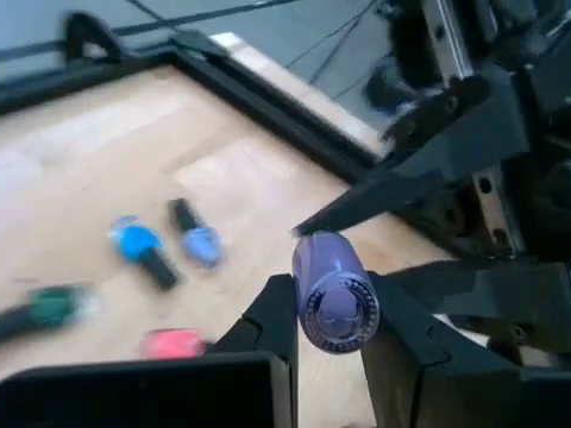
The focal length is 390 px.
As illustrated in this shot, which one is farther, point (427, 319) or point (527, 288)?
point (527, 288)

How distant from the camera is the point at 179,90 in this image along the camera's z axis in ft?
1.472

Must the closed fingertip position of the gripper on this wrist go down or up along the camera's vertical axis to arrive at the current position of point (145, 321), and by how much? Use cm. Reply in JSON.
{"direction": "down", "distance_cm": 5.0}

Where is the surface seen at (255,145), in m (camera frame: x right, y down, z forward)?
(-0.034, -0.077, 0.438)

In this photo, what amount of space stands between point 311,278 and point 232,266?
0.766 ft

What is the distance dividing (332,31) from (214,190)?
3.491 meters

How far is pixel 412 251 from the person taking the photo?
0.424 metres

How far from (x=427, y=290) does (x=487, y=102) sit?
6.6cm

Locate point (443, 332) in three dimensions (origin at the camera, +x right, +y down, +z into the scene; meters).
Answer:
(0.029, 0.022, 0.069)

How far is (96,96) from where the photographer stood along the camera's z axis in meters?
0.382

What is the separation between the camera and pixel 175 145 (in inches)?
14.97

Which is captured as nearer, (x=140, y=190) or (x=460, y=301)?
(x=460, y=301)

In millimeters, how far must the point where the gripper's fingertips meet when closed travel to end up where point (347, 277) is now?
31

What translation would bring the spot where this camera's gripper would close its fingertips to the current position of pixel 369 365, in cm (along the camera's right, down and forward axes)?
(0.6, 1.4, -2.3)

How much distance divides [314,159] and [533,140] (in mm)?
333

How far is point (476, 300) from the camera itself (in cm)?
12.8

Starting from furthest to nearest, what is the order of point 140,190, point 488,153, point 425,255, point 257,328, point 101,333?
point 425,255 → point 140,190 → point 101,333 → point 488,153 → point 257,328

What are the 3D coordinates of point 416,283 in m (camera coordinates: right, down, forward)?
(0.047, 0.025, 0.135)

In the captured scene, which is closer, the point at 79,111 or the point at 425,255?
the point at 79,111

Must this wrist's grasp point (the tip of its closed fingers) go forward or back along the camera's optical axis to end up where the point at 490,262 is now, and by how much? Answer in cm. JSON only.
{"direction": "forward", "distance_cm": 2.9}

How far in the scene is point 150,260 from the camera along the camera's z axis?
270 mm

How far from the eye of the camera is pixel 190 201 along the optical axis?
1.110 ft

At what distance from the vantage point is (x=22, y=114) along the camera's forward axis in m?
0.326

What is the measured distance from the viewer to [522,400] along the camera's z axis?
0.121ft

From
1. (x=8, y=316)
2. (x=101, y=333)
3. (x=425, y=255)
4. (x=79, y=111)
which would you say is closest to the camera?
(x=8, y=316)

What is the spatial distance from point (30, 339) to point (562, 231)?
10.40 inches

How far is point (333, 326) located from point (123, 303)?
0.212 meters
